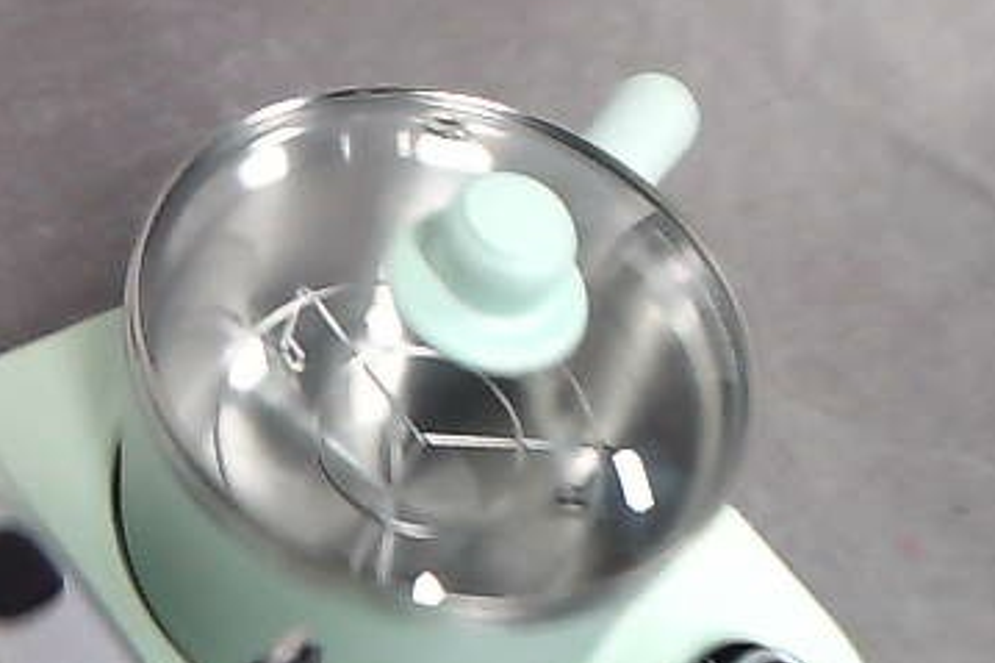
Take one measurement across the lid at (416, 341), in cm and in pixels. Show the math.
Actual size ≈ 15.5 cm
Edges: (140, 249), (737, 448)
Apparent size = √((737 − 140)² + (448 − 249)²) = 629 px
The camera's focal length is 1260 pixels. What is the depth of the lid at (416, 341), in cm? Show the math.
Distance = focal length × actual size / apparent size = 1260 × 15.5 / 629 = 31.0 cm
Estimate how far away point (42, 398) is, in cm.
35.5
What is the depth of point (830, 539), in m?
0.511
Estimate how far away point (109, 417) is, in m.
0.359
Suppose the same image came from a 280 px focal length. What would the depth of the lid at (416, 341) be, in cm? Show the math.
Distance = focal length × actual size / apparent size = 280 × 15.5 / 629 = 6.9 cm
